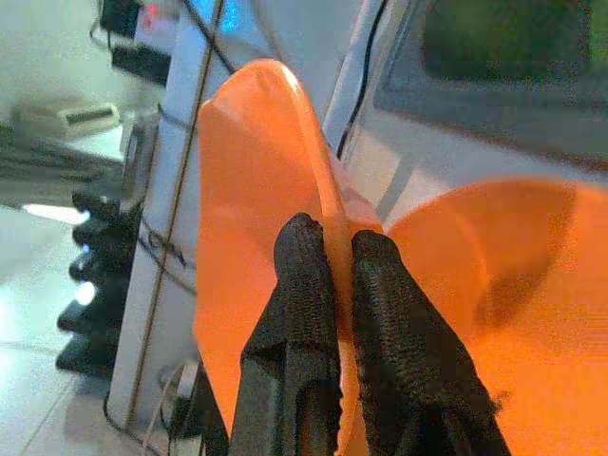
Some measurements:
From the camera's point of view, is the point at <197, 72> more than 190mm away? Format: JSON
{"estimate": true}
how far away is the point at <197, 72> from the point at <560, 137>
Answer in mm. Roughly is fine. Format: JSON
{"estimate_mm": 413}
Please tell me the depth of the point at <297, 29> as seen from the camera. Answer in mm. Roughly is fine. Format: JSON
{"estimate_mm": 469}
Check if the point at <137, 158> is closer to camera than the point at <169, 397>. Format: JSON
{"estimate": true}
